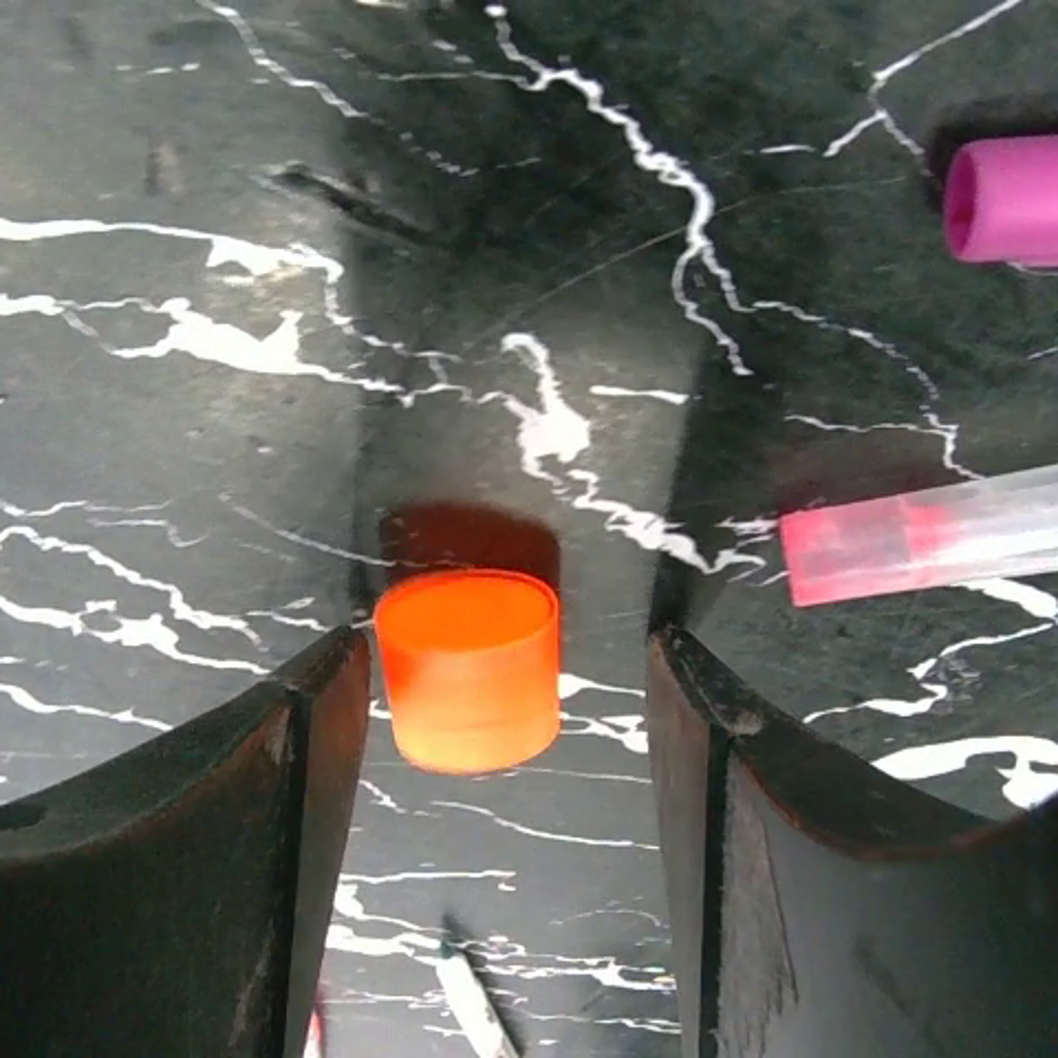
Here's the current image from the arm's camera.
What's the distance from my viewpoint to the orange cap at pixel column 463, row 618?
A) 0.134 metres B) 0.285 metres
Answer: A
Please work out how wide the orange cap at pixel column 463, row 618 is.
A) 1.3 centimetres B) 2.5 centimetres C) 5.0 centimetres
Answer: B
